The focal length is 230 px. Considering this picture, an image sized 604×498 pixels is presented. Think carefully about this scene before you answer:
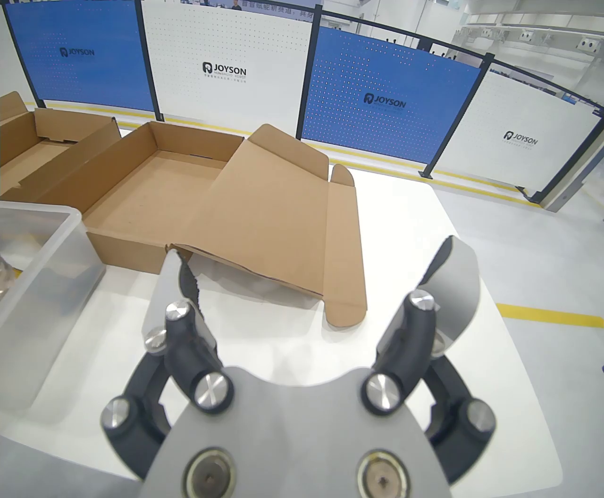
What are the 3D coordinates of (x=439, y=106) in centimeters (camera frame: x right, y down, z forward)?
(126.9, -123.5, 201.6)

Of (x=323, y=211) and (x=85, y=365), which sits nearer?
(x=85, y=365)

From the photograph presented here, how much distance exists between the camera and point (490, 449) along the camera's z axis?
0.734 ft

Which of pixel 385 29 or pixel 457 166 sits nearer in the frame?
pixel 385 29

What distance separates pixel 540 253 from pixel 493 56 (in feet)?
5.51

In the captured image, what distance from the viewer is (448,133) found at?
7.119 ft

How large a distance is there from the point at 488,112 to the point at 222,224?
2.73 m

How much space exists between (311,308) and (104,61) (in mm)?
3055

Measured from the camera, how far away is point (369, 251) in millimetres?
400

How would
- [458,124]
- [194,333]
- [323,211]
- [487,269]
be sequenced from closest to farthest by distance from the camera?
1. [194,333]
2. [323,211]
3. [487,269]
4. [458,124]

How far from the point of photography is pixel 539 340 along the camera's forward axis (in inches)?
47.84

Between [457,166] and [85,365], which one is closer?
[85,365]

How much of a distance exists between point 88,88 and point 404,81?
3.11 meters

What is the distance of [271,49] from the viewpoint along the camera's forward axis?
1.85 m

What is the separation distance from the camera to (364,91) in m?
2.01

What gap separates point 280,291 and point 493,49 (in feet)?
12.06

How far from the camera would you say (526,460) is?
0.710 feet

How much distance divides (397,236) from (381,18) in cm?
288.3

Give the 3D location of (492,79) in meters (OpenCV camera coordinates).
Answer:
(1.629, -1.377, 1.787)

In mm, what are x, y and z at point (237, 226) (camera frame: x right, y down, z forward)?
(-89, -20, 314)

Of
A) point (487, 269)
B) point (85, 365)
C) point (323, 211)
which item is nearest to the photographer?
point (85, 365)

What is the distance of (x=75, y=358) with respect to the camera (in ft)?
0.73

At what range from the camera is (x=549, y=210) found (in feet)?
7.85
